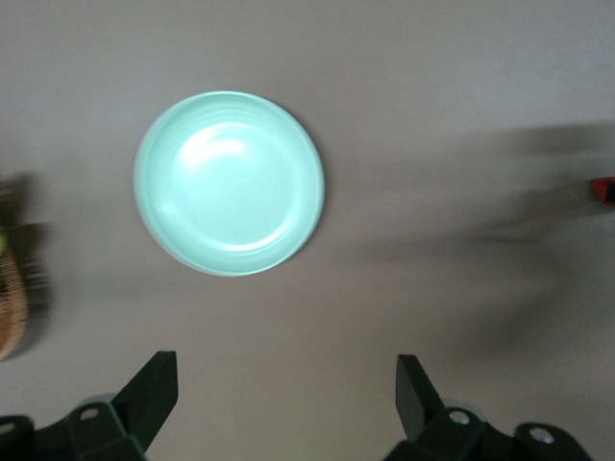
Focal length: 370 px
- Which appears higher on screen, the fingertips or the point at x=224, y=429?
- The fingertips.
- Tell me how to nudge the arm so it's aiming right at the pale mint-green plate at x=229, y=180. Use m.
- 0.082 metres to the left; 0.101 metres up.
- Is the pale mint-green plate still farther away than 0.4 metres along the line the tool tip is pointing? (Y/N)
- N.
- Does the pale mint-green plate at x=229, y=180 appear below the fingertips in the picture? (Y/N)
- N.
